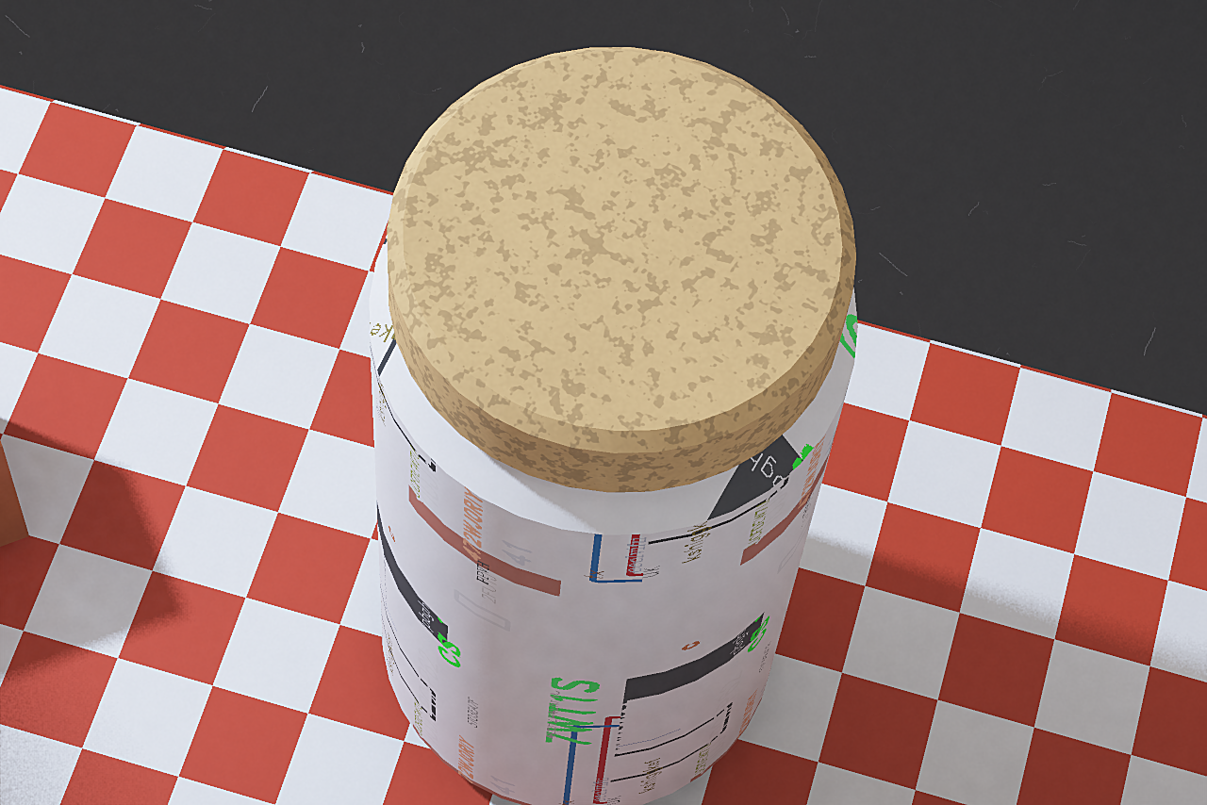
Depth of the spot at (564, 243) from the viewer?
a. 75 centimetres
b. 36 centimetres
b.
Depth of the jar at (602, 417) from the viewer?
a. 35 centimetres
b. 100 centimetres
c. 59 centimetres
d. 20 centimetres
a.
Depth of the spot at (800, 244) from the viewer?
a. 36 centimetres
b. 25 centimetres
a.
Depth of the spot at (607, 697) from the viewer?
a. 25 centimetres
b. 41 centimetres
b.
